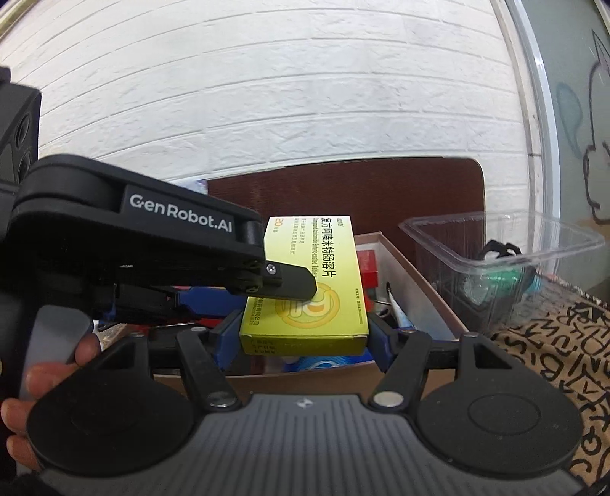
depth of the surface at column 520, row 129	477 mm
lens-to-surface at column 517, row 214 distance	457 mm
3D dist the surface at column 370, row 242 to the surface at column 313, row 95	268 mm
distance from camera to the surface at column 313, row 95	438 mm
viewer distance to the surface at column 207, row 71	408 mm
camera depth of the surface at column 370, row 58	426 mm
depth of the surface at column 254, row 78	421 mm
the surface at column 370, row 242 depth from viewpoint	405 mm
